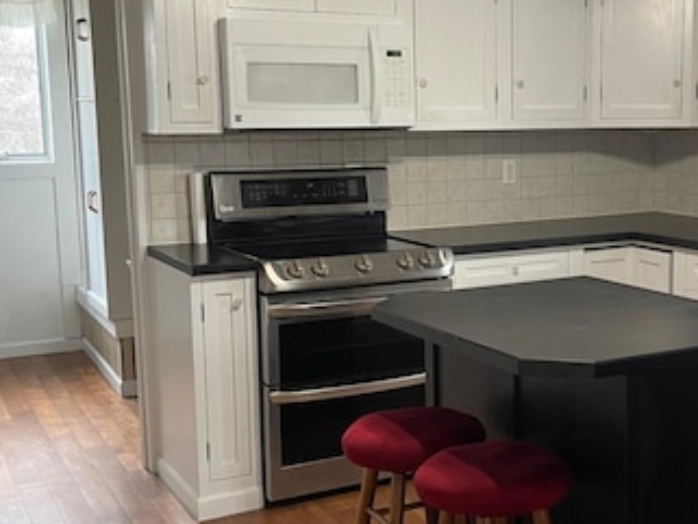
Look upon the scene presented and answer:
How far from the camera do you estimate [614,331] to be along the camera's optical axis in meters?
2.29

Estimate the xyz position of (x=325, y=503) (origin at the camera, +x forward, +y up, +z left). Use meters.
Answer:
(3.88, -0.89, 0.08)

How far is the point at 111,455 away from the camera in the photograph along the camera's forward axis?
4570 mm

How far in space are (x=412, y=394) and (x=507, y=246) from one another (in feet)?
2.33

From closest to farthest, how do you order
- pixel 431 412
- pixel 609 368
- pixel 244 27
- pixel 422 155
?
pixel 609 368, pixel 431 412, pixel 244 27, pixel 422 155

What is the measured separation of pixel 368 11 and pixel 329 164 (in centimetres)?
67

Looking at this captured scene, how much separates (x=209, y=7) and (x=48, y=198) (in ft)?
9.49

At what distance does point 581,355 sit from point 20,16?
4.97 metres

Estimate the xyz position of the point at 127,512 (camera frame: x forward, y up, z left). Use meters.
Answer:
(3.90, -0.90, 0.79)

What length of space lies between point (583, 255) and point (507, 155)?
73 centimetres

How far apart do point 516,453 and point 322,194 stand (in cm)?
225

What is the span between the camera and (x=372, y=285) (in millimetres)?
3826

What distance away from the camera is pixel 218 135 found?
14.0 feet

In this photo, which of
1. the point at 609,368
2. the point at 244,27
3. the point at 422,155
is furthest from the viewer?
the point at 422,155

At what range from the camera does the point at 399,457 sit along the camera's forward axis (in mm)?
2523

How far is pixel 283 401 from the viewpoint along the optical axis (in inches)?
148

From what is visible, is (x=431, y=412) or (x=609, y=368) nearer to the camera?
(x=609, y=368)

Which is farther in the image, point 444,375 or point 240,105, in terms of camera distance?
point 240,105

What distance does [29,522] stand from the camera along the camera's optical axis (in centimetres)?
386

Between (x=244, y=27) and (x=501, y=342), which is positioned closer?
(x=501, y=342)

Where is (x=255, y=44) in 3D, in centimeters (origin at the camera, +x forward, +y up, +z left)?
(392, 81, 34)

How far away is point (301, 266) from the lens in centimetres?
372

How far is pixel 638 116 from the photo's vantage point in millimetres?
4581
